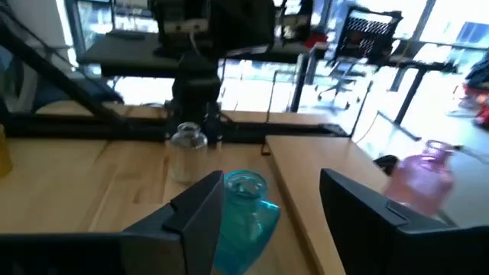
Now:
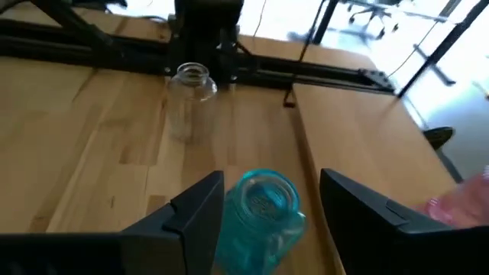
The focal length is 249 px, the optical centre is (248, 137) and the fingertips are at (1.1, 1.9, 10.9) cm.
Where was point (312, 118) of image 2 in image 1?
[283, 157]
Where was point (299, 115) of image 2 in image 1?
[274, 159]
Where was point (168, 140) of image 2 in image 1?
[171, 183]
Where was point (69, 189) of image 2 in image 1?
[93, 223]
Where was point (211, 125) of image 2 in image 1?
[204, 170]
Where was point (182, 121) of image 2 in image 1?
[181, 166]
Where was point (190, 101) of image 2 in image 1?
[187, 149]
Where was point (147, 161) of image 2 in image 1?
[154, 200]
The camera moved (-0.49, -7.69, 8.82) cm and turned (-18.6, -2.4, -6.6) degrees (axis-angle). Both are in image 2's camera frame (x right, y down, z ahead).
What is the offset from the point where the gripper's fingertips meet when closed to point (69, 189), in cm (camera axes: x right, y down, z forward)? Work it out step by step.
Same point in image 1: (93, 223)
Lens distortion: small
With the camera's turn undone = (93, 223) rotated by (18.6, 2.4, 6.6) degrees = (110, 122)
Disparity in y = 122 - 189 = -67 px
Pixels from centre = 122 - 137 = -15 px
Depth = (focal length * move down - pixels from centre * move ahead) / disparity = (249 * (-7.69) - (-15) * 8.82) / (-67) = (-1914.81 - (-132.3)) / (-67) = -1782.51 / (-67) = 26.6 cm
Right of the camera: about -19.5 cm
Down from the camera: about 5.6 cm
Offset = (right, down, depth) - fingertips = (-19.5, 5.6, 26.6) - (1.1, 1.9, 10.9) = (-20.6, 3.7, 15.7) cm
Would closing now pinch that exact spot? no
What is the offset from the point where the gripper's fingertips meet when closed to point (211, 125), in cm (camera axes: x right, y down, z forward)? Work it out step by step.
Same point in image 1: (204, 170)
Lens distortion: small
With the camera's turn undone = (204, 170) rotated by (18.6, 2.4, 6.6) degrees = (215, 84)
Disparity in y = 84 - 125 = -41 px
Pixels from centre = 84 - 137 = -53 px
Depth = (focal length * move down - pixels from centre * move ahead) / disparity = (249 * (-7.69) - (-53) * 8.82) / (-41) = (-1914.81 - (-467.46)) / (-41) = -1447.35 / (-41) = 35.3 cm
Right of the camera = (x - centre x) * depth / focal length = (211 - 248) * 35.3 / 249 = -5.2 cm
Down from the camera = (y - centre y) * depth / focal length = (125 - 137) * 35.3 / 249 = -1.7 cm
Offset = (right, down, depth) - fingertips = (-5.2, -1.7, 35.3) - (1.1, 1.9, 10.9) = (-6.3, -3.6, 24.4) cm
Would closing now pinch that exact spot? no
